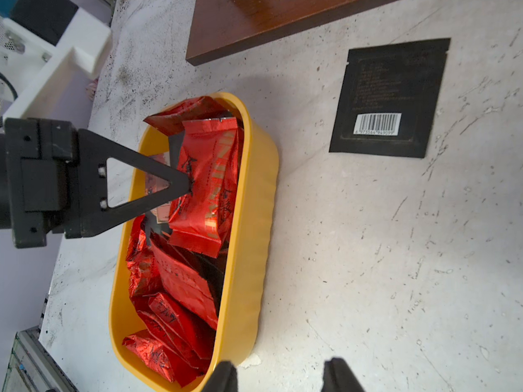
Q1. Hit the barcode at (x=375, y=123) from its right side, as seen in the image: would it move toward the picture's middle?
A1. yes

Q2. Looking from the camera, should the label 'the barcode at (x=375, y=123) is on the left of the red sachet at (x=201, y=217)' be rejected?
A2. yes

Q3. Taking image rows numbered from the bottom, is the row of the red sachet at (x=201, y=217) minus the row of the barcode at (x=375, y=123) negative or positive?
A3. negative

